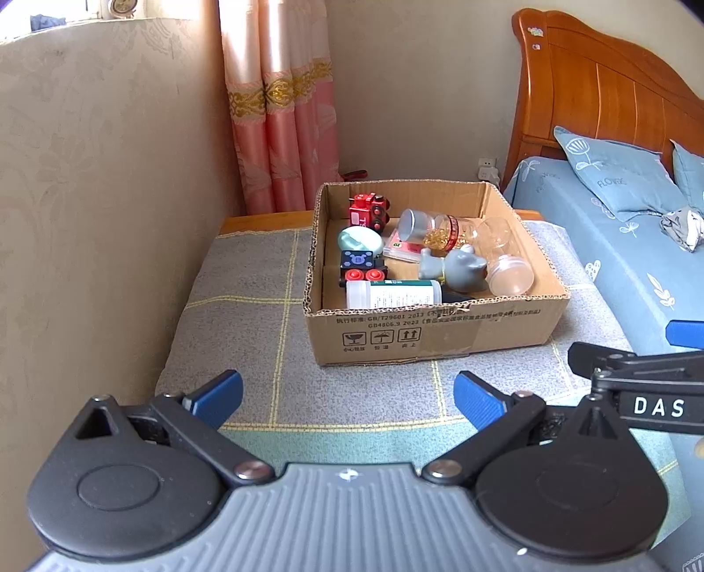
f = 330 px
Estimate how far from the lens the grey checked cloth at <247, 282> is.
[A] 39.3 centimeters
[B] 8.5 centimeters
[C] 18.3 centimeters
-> [A] 39.3 centimeters
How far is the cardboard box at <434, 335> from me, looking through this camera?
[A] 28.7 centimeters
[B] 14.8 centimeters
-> [A] 28.7 centimeters
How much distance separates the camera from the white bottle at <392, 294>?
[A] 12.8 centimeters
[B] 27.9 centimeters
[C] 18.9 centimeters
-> [B] 27.9 centimeters
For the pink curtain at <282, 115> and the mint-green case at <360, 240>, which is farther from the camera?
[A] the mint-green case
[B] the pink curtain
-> [B] the pink curtain
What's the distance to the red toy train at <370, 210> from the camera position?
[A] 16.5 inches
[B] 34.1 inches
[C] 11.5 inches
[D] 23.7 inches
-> [A] 16.5 inches
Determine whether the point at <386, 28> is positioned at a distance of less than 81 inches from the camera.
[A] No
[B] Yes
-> [B] Yes
